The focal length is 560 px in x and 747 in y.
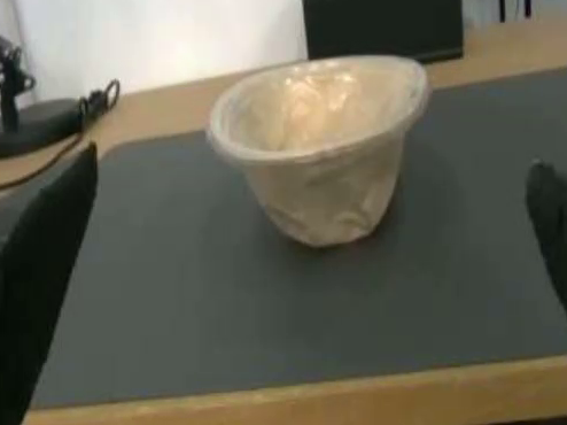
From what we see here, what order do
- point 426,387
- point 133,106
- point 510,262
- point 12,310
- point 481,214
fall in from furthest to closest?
point 133,106, point 481,214, point 510,262, point 426,387, point 12,310

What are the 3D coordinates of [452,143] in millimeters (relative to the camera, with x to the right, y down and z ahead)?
(145, -45, 482)

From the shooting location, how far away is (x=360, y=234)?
37.3cm

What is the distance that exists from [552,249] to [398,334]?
7.41 inches

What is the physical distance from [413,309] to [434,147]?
197 millimetres

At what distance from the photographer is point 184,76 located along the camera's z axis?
90.6 centimetres

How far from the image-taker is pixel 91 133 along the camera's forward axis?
29.29 inches

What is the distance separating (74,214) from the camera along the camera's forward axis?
0.368ft

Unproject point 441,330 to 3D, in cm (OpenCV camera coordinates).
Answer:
(8.3, 4.6, 29.7)

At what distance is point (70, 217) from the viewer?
0.362 feet

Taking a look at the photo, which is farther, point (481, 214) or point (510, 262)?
point (481, 214)

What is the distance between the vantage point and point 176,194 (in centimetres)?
50.9

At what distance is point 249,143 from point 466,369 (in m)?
0.203

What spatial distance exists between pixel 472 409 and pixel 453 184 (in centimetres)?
17.3

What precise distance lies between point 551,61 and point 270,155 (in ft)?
1.451

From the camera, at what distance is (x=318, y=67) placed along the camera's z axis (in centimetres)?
48.1

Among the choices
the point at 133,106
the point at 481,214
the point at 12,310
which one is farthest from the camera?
the point at 133,106

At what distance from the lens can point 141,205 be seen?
0.503 metres

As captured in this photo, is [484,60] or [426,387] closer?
[426,387]

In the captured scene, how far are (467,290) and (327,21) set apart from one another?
0.449m

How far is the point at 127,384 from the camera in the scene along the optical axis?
31.3 cm

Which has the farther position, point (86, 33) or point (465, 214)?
point (86, 33)

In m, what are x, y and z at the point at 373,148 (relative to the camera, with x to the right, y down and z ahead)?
(0.051, -0.027, 0.316)
